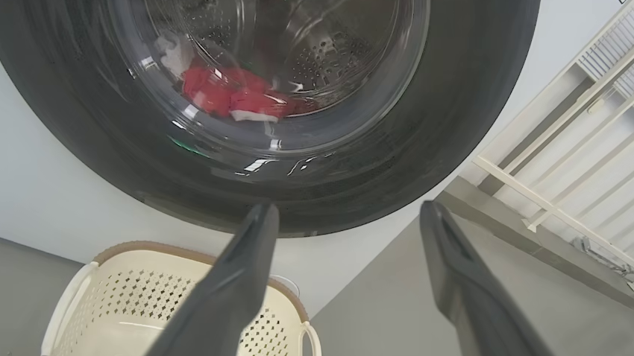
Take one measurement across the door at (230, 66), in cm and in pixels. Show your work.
Real size ~ 48.5 cm
Edge pixels: (3, 66), (523, 66)
Apparent size = 523 - 3 = 520 px
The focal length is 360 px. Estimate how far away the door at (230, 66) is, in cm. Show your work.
Distance = focal length * real size / apparent size = 360 * 48.5 / 520 = 33.6 cm
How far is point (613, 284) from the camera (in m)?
1.976
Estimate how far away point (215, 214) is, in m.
0.427
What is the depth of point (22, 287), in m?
0.473
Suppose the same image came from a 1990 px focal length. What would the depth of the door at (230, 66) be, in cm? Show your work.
Distance = focal length * real size / apparent size = 1990 * 48.5 / 520 = 185.6 cm
